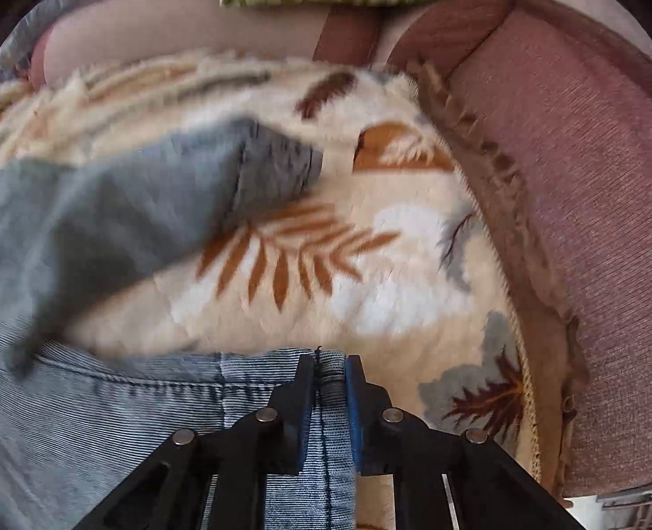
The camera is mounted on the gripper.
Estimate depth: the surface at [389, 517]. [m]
0.103 metres or so.
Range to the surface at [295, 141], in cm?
Depth: 17.7 centimetres.
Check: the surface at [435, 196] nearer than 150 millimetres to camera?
no
